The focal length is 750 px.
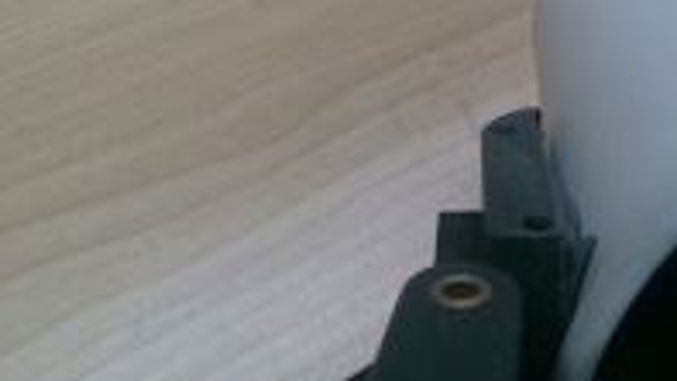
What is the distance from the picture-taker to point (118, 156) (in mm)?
222

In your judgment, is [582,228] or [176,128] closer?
[582,228]

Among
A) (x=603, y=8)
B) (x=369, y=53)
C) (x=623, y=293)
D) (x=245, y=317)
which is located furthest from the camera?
(x=369, y=53)

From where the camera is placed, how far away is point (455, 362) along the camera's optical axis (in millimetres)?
64

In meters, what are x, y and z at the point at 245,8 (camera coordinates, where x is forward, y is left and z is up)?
(0.233, 0.028, 0.056)

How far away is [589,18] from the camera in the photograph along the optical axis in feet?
0.369

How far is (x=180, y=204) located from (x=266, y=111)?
35mm

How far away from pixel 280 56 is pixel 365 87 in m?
0.028

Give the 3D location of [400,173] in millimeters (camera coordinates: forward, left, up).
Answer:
(209, -18, 5)

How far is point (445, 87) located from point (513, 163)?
0.411 ft

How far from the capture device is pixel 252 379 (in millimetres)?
196

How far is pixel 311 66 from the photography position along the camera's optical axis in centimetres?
22.3

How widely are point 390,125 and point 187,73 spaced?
0.204 feet

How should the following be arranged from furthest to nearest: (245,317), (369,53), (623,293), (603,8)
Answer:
(369,53)
(245,317)
(603,8)
(623,293)

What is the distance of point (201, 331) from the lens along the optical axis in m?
0.203

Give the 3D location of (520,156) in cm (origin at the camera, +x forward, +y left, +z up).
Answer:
(9.5, -2.4, 0.4)

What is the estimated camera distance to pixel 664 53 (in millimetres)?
79

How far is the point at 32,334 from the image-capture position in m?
0.209

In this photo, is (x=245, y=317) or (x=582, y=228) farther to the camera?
(x=245, y=317)

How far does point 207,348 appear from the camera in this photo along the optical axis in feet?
0.659

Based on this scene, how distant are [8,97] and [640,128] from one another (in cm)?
20.2

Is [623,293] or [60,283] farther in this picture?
[60,283]
